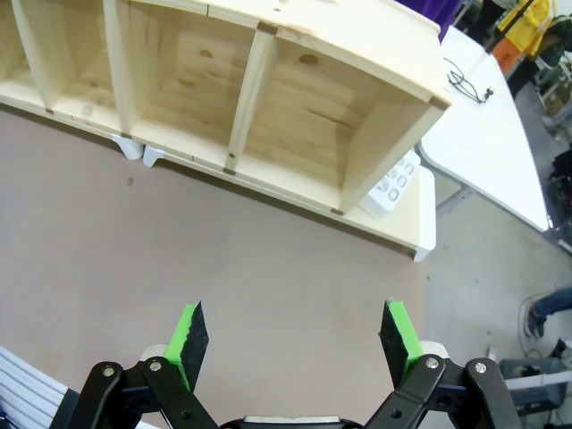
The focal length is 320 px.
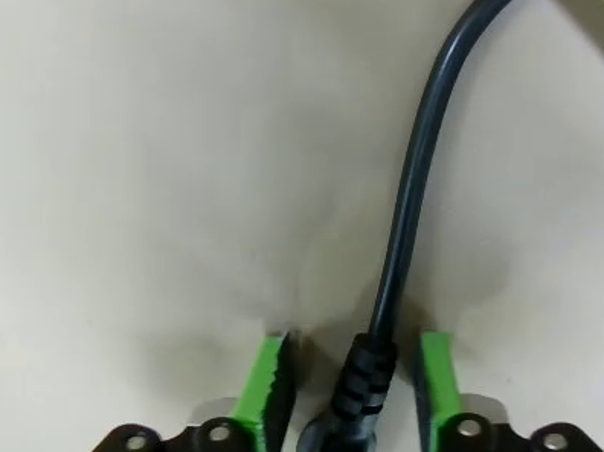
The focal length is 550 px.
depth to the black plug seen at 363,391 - 14.7cm.
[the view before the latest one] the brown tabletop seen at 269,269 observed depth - 52.6cm.
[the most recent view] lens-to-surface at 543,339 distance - 15.4cm.
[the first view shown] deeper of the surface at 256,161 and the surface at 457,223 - The surface at 457,223.
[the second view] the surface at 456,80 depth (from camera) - 13.0cm.
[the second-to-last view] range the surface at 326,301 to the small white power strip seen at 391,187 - 23.0cm.
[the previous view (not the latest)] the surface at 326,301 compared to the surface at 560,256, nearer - The surface at 326,301.
